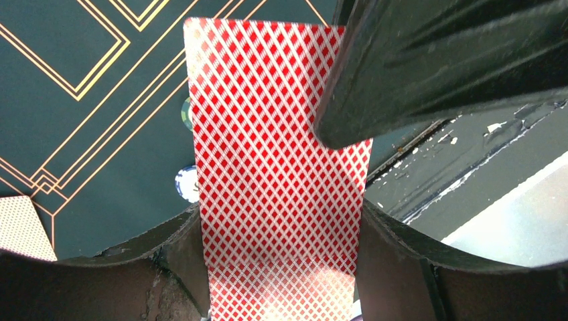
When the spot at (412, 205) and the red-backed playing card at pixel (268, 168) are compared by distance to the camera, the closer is the red-backed playing card at pixel (268, 168).
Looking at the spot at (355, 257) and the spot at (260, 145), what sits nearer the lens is the spot at (260, 145).
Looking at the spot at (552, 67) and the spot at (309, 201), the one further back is the spot at (309, 201).
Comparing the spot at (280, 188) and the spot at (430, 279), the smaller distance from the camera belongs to the spot at (430, 279).
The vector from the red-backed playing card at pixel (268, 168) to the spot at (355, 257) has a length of 0.054 meters.
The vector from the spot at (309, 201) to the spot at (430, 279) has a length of 0.051 meters.
